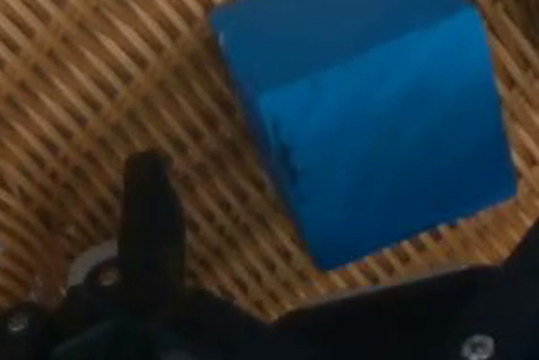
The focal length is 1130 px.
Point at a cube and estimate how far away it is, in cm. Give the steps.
Location: (368, 125)
Endpoints: (260, 145), (490, 50)
Span in pixels = √((490 - 260)² + (145 - 50)²) = 249 px
Physical span ≈ 5.1 cm
Distance from the camera = focal length × physical span / span in pixels = 1130 × 5.1 / 249 = 23.1 cm
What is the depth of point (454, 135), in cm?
24.2
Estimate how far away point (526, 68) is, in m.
0.30
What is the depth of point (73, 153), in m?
0.29
